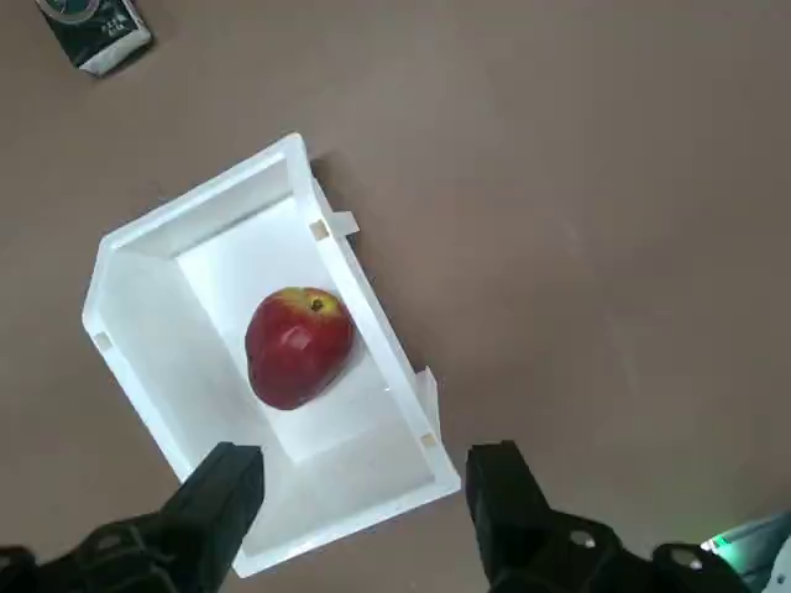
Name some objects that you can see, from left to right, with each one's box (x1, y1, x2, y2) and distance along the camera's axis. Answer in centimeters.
dark green packet: [36, 0, 152, 77], 32.4 cm
white plastic bin: [83, 135, 460, 577], 35.0 cm
red apple: [245, 288, 355, 410], 31.0 cm

